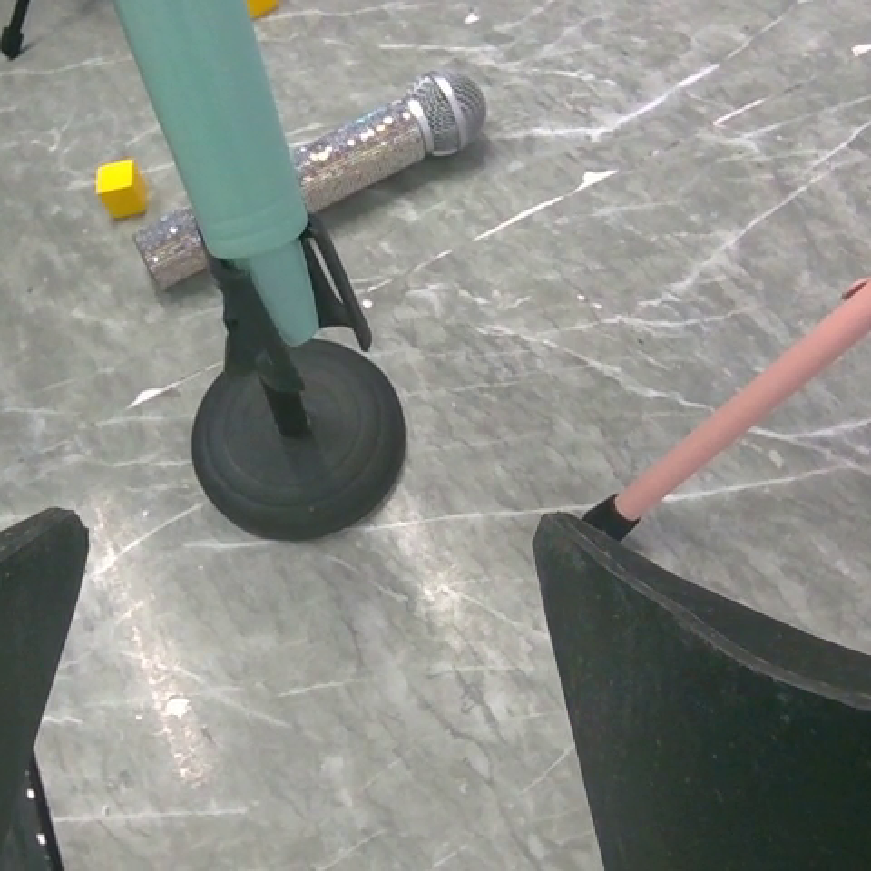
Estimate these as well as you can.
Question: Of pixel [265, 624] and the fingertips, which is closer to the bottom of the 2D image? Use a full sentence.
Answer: Pixel [265, 624] is nearer the bottom of the 2D image than the fingertips.

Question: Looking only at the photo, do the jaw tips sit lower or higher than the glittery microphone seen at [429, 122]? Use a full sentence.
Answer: The jaw tips are lower in the photo.

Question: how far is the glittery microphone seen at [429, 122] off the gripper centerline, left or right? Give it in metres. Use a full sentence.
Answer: Measured left/right from the fingertips, the glittery microphone seen at [429, 122] sits 0.062 metres right.

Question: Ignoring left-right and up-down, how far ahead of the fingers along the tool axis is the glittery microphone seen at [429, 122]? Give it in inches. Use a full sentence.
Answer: Counting only the direction the gripper points, the glittery microphone seen at [429, 122] is ahead of the jaw tips by 14.5 inches.

